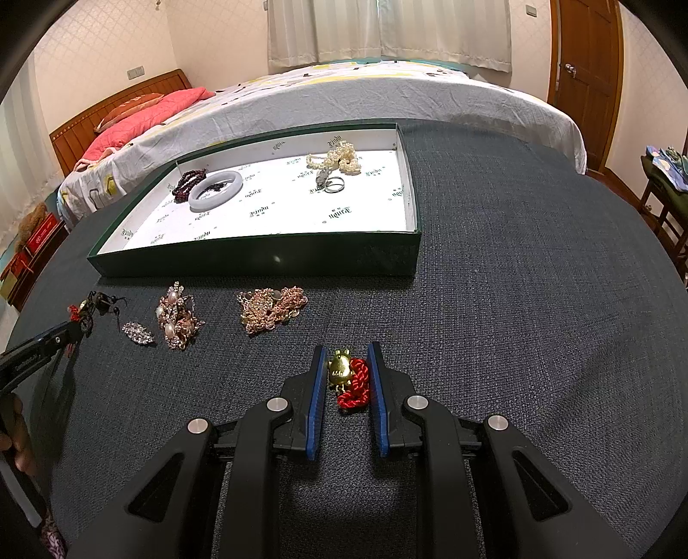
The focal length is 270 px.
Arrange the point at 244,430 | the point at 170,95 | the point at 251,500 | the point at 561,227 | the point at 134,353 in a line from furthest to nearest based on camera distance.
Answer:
the point at 170,95, the point at 561,227, the point at 134,353, the point at 244,430, the point at 251,500

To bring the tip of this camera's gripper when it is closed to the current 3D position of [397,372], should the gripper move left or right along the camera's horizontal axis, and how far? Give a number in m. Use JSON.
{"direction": "right", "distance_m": 0.018}

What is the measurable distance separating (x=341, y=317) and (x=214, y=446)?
3.88 inches

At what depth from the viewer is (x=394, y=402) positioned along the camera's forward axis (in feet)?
0.266

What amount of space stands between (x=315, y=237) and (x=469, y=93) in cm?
47.6

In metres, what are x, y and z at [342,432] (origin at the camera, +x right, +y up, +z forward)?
(-0.002, -0.065, 0.106)

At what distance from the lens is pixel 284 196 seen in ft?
0.775

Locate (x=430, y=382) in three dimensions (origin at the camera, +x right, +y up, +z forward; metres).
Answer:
(0.040, -0.045, 0.117)

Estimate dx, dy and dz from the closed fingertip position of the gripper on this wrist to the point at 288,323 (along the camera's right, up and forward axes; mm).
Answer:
(-35, 17, 19)

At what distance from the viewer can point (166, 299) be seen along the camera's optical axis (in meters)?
0.150

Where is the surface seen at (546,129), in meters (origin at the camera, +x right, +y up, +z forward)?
(0.411, 0.329, 0.351)

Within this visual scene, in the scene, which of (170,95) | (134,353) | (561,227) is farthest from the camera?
(170,95)

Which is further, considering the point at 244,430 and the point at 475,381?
the point at 475,381

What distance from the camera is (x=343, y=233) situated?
0.136m

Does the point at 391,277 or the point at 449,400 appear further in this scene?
the point at 391,277

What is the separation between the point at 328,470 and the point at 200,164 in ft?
1.308

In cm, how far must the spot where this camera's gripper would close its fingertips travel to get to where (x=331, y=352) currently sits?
1.1

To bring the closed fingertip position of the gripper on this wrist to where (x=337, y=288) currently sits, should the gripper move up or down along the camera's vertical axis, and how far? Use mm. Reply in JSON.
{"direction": "up", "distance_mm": 36}

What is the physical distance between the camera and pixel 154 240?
0.230 m

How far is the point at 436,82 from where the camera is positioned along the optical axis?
0.363 meters

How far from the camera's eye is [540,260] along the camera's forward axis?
0.521 feet

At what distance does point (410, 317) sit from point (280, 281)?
8.4 centimetres

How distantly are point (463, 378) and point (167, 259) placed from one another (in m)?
0.211

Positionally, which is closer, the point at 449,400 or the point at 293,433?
the point at 293,433

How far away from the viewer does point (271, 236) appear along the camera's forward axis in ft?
0.465

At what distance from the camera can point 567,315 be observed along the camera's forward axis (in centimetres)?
12.6

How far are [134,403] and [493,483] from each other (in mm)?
192
